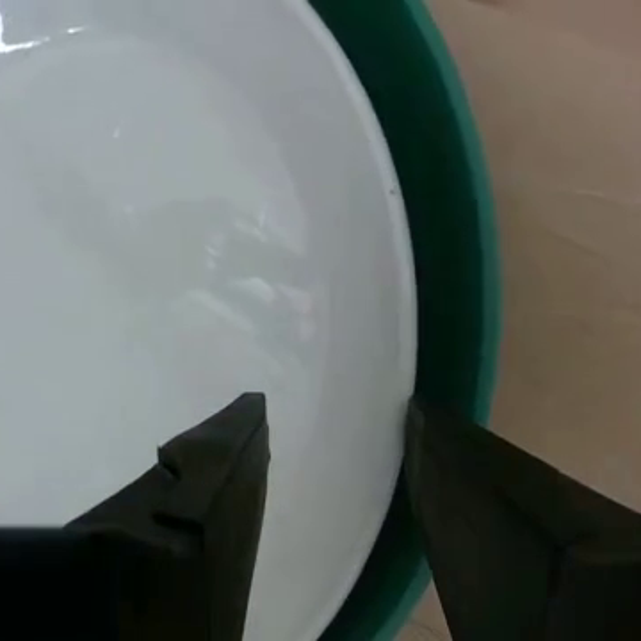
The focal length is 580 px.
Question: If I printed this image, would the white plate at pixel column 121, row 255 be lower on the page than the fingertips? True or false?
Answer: False.

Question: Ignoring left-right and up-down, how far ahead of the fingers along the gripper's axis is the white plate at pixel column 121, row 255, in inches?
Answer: Around 3.0 in to go.

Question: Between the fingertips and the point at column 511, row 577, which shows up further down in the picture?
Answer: In the picture, the point at column 511, row 577 appears further down.

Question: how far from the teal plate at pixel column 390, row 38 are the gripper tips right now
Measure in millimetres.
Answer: approx 85 mm

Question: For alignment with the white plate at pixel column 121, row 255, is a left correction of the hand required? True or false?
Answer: true

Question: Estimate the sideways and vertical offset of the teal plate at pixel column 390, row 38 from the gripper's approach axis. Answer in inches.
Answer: Move 0.7 in right and 2.8 in up.

